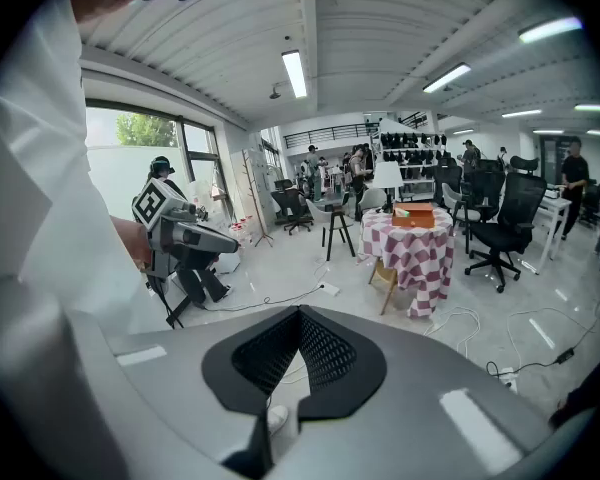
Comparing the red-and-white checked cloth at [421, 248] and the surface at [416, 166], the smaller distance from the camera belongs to the red-and-white checked cloth at [421, 248].
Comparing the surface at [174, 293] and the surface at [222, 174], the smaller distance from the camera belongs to the surface at [174, 293].
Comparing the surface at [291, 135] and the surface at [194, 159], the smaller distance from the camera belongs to the surface at [194, 159].
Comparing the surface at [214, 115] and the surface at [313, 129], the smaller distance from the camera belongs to the surface at [214, 115].
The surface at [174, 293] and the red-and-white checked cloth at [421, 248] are 2.26 meters apart.
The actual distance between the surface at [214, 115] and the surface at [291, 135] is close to 3.65 meters.
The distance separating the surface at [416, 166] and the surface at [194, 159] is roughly 4.76 meters.
